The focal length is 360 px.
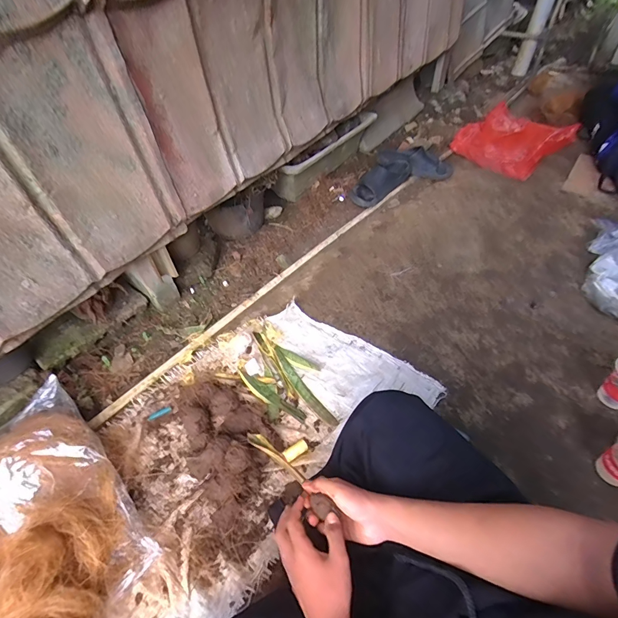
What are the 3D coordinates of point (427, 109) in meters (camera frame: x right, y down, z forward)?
(0.552, -0.924, 1.671)

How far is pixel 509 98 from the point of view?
71.78 inches

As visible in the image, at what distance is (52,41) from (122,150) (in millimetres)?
175

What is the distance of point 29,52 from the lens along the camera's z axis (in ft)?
1.702

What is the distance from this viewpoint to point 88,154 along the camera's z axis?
639 mm

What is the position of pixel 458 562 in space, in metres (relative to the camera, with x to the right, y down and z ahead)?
(0.176, 0.299, 0.424)

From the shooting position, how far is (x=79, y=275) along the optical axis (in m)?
0.696

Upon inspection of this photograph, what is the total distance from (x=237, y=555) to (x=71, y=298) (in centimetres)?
57.0

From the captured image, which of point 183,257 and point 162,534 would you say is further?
point 183,257

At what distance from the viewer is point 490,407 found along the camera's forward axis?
83.4cm

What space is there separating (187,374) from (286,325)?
28.7 cm

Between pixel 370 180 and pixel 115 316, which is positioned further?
pixel 370 180

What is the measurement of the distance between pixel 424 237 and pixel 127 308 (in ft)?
3.195

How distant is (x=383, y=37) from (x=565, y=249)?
0.936 meters

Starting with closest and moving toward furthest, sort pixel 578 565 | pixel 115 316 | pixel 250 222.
pixel 578 565, pixel 115 316, pixel 250 222

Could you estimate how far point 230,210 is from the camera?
1.130m

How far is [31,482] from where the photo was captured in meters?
0.665

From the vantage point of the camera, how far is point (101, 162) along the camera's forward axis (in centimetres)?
65.9

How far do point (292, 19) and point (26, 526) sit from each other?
1.141 m

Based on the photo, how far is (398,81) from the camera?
51.86 inches

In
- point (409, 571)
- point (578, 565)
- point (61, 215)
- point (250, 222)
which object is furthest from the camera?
point (250, 222)

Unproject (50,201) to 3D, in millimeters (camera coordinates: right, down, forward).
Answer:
(-444, -185, 617)

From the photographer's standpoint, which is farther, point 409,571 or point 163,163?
point 163,163
